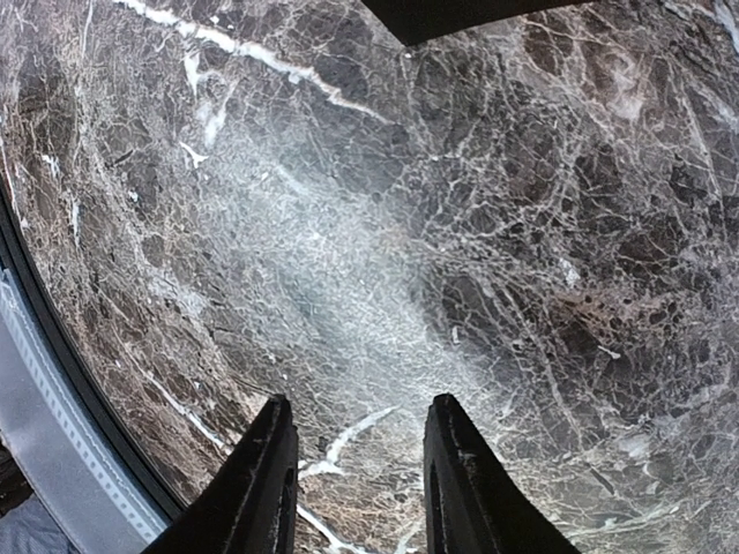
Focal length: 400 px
Input: How far does the table at 346,232 sit from the spot at pixel 577,31 in cm? Reply in plain English.
Output: Close to 9.6 cm.
Input: How far does the spot at pixel 177,271 sit from the spot at pixel 325,407 in cm? Reply in plain English.
Output: Close to 8.7 cm.
Input: How far does the spot at pixel 333,34 sit from the spot at pixel 445,256 in cm? Reply in plain English.
Output: Close to 8.1 cm.
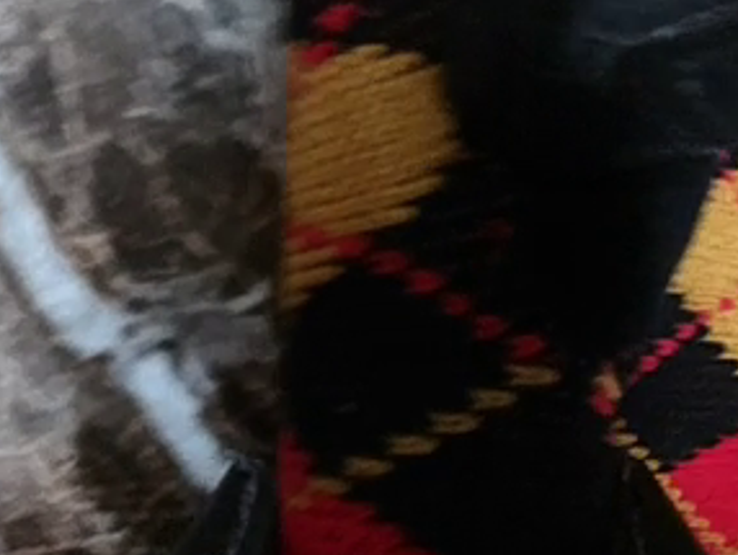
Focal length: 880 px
Input: How far does the spot at pixel 189,47 sit from the spot at pixel 362,55 in cm? Reply in plain English.
Output: Close to 1.7 cm.
Input: How far does the spot at pixel 91,540 sit from the spot at pixel 68,73 in cm? Reply in plain English.
Output: Close to 4.8 cm.
Input: How far does the spot at pixel 166,530 sit from the spot at pixel 463,360 in cm? Reply in plain English.
Output: Close to 3.9 cm.
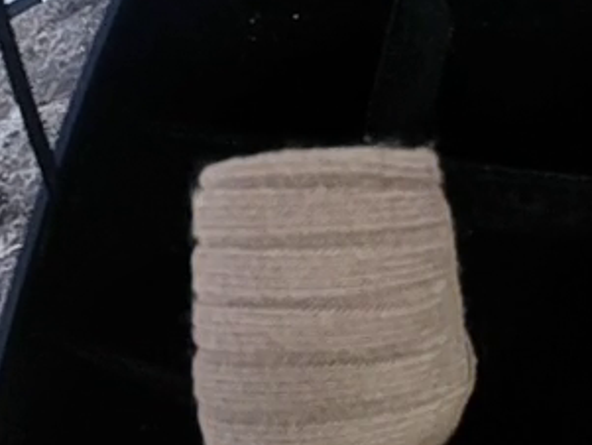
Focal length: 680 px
Input: How far does the spot at pixel 431,353 sit from the tan rolled sock at 329,345 in cm? Reply in plain English.
Output: Close to 1.2 cm.
Input: How far does the spot at pixel 366,160 sit from the spot at pixel 140,166 in cm? Reply in plain English.
Output: Close to 15.7 cm.
Input: How far does the spot at pixel 431,40 sit from the spot at pixel 402,422 in cm? Reply in plain English.
Output: Close to 16.7 cm.
